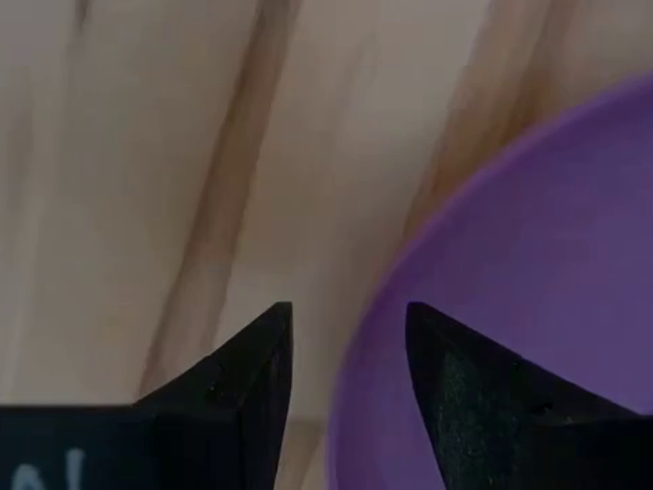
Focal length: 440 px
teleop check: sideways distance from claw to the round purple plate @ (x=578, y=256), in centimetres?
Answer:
right by 6 cm
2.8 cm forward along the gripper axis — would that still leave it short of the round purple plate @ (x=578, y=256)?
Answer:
no
